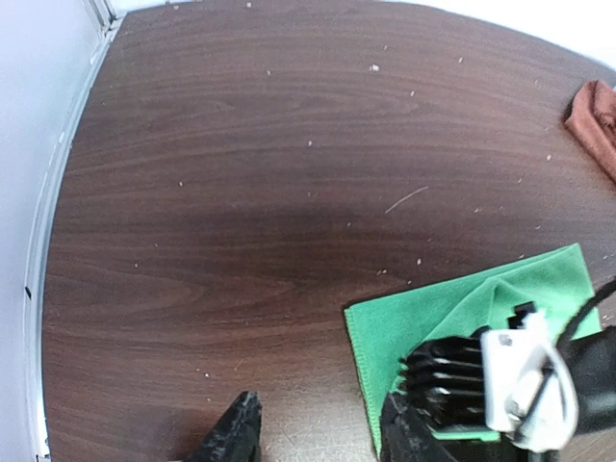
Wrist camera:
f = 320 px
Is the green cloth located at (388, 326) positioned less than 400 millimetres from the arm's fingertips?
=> Yes.
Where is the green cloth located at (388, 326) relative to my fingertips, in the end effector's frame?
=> 57 millimetres to the right, 82 millimetres down and 141 millimetres forward.
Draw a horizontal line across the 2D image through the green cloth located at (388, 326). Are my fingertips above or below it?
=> Below.
